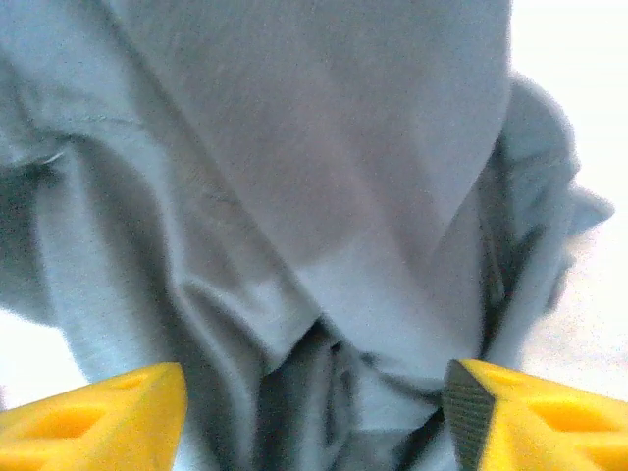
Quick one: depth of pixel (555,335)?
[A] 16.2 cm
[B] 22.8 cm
[B]

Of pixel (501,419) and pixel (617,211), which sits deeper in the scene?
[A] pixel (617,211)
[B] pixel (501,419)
[A]

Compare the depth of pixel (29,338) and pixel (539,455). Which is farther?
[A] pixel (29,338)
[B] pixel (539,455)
[A]

